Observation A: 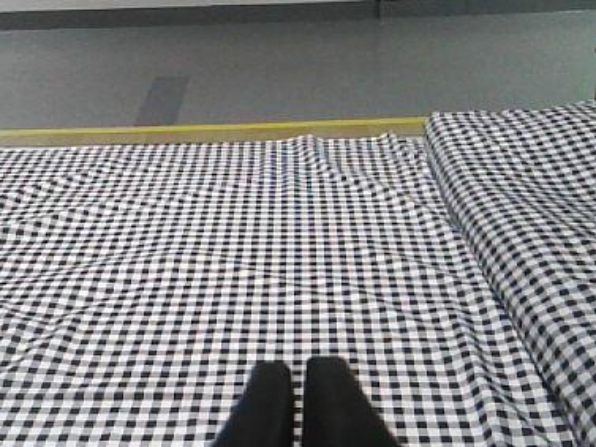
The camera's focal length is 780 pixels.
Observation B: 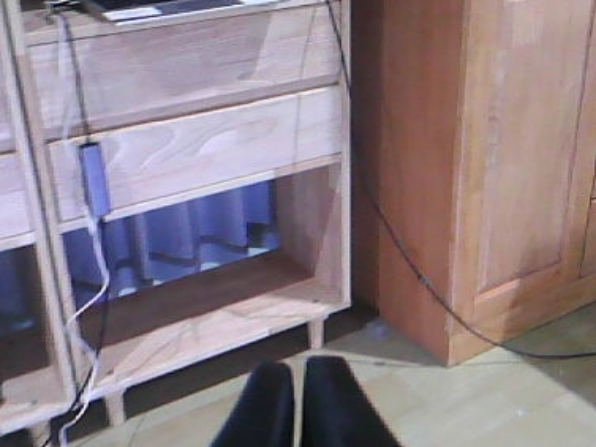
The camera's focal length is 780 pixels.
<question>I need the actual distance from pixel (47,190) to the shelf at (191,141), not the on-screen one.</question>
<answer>~25.0 cm</answer>
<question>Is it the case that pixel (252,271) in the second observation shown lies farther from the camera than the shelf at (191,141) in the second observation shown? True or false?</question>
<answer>true</answer>
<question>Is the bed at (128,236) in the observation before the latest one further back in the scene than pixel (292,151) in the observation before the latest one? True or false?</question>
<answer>false</answer>
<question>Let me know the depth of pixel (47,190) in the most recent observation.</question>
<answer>~122.6 cm</answer>
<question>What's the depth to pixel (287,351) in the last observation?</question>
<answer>~171.0 cm</answer>
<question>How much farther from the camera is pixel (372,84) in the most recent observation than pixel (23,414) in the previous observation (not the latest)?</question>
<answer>77.8 cm</answer>
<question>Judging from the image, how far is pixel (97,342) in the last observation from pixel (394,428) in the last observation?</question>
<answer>~59.5 cm</answer>
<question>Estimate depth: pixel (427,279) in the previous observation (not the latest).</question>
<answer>~102.0 cm</answer>
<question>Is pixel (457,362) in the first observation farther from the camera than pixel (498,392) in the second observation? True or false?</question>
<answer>false</answer>
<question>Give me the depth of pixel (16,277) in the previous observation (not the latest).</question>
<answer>~106.0 cm</answer>
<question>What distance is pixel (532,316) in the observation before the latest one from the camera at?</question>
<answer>~86.2 cm</answer>
